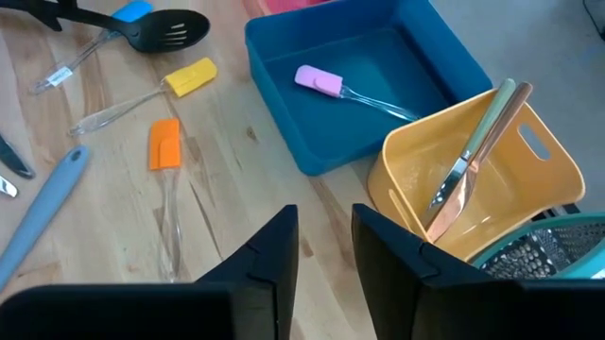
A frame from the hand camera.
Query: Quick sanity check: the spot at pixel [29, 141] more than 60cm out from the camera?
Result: No
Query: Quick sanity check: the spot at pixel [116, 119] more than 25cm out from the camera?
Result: Yes
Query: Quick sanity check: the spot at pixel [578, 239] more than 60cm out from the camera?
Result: No
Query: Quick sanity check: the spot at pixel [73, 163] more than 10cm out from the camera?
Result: Yes
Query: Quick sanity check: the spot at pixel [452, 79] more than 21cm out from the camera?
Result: Yes
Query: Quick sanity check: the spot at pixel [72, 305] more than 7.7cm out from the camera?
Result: No
